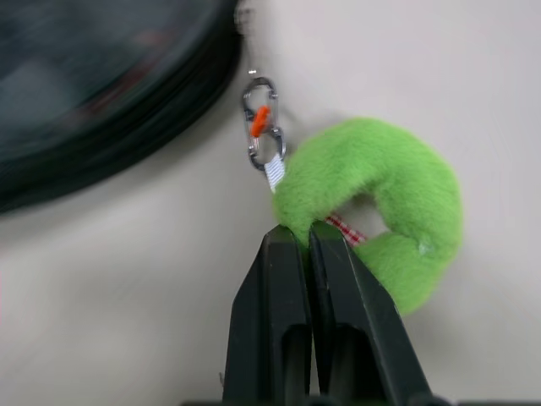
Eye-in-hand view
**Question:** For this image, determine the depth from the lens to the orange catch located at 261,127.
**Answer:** 4.5 inches.

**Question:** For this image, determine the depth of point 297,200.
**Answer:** 3.6 inches.

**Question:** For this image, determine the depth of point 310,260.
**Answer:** 3.3 inches.

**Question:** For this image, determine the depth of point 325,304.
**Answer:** 2.6 inches.

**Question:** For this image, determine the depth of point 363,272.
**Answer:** 2.8 inches.

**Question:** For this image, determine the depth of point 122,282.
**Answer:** 4.3 inches.

